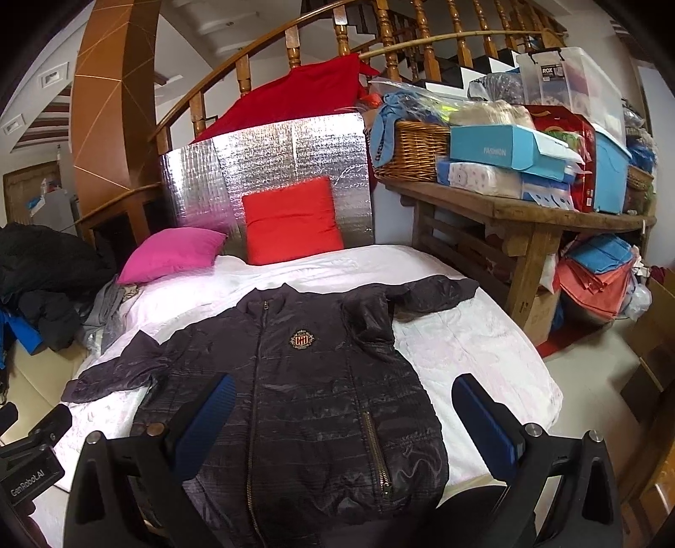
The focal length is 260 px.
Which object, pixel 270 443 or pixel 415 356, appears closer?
pixel 270 443

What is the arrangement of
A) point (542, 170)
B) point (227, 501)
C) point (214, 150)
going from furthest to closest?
point (214, 150) → point (542, 170) → point (227, 501)

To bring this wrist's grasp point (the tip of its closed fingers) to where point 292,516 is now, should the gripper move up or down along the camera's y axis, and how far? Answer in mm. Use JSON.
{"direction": "down", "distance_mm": 226}

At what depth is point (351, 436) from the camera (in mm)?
324

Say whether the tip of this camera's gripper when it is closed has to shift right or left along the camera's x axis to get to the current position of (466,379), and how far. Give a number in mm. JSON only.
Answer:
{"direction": "right", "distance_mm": 52}

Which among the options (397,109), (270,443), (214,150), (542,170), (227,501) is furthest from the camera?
(214,150)

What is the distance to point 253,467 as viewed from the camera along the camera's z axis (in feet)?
0.917

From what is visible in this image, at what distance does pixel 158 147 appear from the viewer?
919 millimetres

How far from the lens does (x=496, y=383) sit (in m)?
0.380

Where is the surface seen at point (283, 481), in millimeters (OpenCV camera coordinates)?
(-74, 234, 265)

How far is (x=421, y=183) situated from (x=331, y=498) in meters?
0.859

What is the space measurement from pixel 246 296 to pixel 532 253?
817 mm

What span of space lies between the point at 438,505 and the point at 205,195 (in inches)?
53.64

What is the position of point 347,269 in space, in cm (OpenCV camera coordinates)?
(2.0, -8.8, 82.8)

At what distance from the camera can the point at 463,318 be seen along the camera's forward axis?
54.6 centimetres

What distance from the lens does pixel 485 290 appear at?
0.856m

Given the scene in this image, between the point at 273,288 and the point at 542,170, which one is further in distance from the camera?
the point at 273,288

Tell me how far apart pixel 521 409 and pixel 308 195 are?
3.554 ft

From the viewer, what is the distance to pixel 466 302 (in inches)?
23.63

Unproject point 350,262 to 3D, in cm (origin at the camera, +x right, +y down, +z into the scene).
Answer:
(3.1, -11.8, 88.4)

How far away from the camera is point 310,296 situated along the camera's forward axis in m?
0.653

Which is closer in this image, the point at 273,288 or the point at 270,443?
the point at 270,443

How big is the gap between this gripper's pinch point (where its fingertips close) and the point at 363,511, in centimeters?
25.6

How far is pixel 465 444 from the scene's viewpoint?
29.4cm

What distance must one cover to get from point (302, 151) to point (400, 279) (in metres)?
0.761

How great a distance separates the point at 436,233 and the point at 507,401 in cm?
102.0

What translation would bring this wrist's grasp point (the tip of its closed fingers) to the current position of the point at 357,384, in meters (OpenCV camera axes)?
(0.024, 0.103, 0.272)
